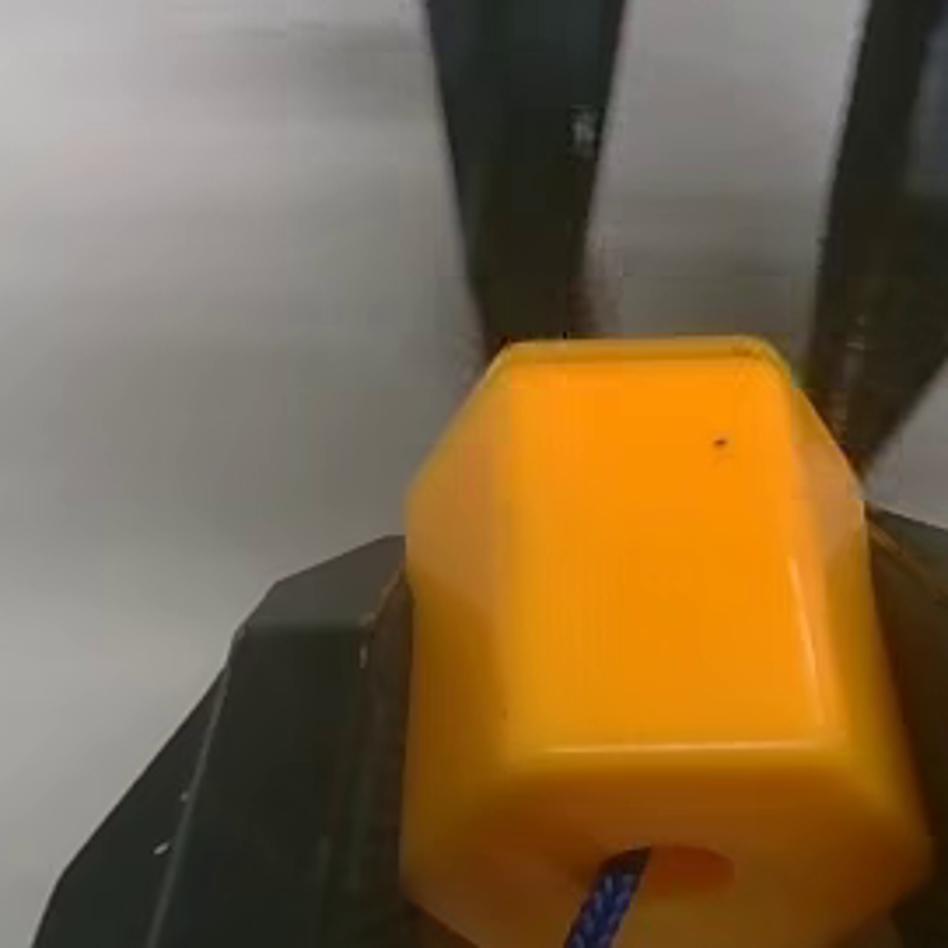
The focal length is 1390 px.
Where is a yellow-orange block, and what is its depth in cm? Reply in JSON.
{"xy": [645, 662], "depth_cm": 7.5}
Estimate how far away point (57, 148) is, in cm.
15.1
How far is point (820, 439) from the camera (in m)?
0.089
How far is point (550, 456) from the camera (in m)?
0.085
